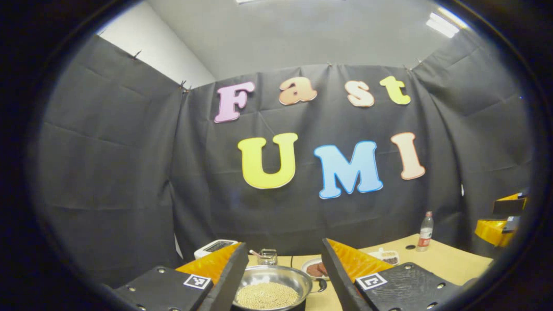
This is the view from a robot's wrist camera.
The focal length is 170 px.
### Which is nearer in depth, the point at [298, 268] or the point at [216, 145]?
the point at [298, 268]

### Which is nearer in depth, the point at [394, 173] or the point at [196, 186]?
the point at [394, 173]

### Which is nearer in depth, the point at [219, 102] or the point at [231, 144]?
the point at [231, 144]

### Now find how far the point at [216, 145] is from the point at [394, 173]. Answer in cm. Roughly is fine.
about 116 centimetres

### What is the true 3D distance from the point at [219, 102] to the point at [196, 186]? Answer in cm. Roughly is fine.
about 75 centimetres

### How far off is the point at [217, 142] from whoever took this picture? Answer in cm. Roughly is fine.
about 107 centimetres

### How far is the point at [298, 268] away from the point at [217, 142]? Answer in cm. Roughly is fine.
about 98 centimetres

